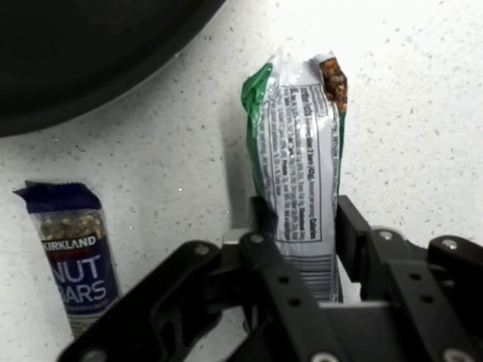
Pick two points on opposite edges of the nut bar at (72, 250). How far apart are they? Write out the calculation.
True span: about 3.3 cm
Endpoints: (48, 261), (107, 237)
Span in the image = sqrt((107 - 48)^2 + (261 - 237)^2) = 64 px
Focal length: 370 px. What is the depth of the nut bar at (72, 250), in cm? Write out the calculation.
Distance = focal length * true span / span in the image = 370 * 3.3 / 64 = 19.1 cm
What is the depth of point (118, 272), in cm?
22.7
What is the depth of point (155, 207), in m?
0.216
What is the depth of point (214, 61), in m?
0.195
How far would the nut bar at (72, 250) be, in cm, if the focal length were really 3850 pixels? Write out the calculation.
Distance = focal length * true span / span in the image = 3850 * 3.3 / 64 = 198.5 cm
